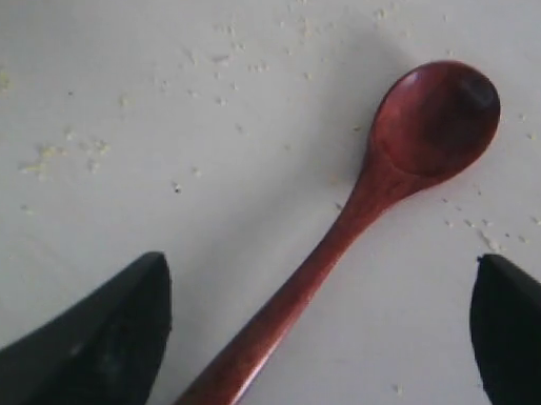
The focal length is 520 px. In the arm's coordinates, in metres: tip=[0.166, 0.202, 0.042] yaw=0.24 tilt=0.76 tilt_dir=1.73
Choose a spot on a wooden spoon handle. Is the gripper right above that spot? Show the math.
Wooden spoon handle: at (292, 301)
Going straight down, the gripper lands at: (308, 312)
Error right in the picture ≈ -0.005 m
Error up in the picture ≈ 0.003 m
Picture right, in the arm's axes = (cos(yaw), sin(yaw)) = (cos(0.24), sin(0.24)) = (0.971, 0.238)
Picture up, in the arm's axes = (-sin(yaw), cos(yaw)) = (-0.238, 0.971)
Move = error right × picture right + error up × picture up = -0.005 × (0.971, 0.238) + 0.003 × (-0.238, 0.971) = (-0.006, 0.002) m
Goal = tip + move = (0.166, 0.202) + (-0.006, 0.002) = (0.160, 0.204) m
Length of the move = √((-0.006)² + 0.002²) = 0.006 m
Lined up (within 0.02 m)? 0.006 < 0.02, so yes
